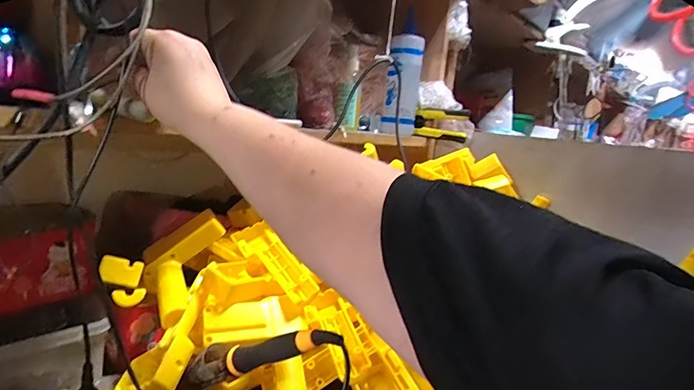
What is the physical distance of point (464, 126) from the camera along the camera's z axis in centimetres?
74.8

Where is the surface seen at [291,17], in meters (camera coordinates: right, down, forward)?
(-0.076, -0.243, 0.554)

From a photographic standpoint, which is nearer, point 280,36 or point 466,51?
point 280,36

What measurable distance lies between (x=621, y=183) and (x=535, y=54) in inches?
28.41

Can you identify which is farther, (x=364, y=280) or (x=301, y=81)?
(x=301, y=81)

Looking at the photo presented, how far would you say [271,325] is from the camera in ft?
1.424

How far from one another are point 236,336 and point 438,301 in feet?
0.926

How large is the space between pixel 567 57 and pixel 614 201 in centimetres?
77.4

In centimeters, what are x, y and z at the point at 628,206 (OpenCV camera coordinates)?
(47.9, 2.0, 69.7)

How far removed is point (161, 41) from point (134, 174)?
363 millimetres

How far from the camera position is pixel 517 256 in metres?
0.192

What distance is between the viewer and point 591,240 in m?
0.215

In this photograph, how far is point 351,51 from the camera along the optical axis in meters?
0.676

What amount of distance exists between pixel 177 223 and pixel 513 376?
0.484 metres

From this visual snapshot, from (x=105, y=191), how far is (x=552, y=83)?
49.90 inches

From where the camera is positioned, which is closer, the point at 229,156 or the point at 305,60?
the point at 229,156

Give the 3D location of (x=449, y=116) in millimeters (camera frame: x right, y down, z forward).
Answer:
(189, -145, 749)

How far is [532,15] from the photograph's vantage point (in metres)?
1.016

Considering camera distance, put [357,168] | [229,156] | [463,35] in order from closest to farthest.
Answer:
[357,168] → [229,156] → [463,35]

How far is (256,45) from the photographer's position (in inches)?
21.99

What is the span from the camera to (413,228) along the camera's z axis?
0.211m

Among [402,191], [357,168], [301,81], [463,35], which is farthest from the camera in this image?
[463,35]

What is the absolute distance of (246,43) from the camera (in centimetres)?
55.6
